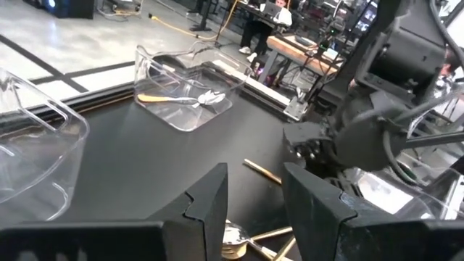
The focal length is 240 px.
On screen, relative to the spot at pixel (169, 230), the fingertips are higher.
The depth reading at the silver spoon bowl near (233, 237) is 0.296 m.
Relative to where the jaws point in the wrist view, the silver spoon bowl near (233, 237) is 0.170 m down.
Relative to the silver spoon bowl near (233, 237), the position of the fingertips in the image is higher.
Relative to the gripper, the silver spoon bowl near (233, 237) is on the left.
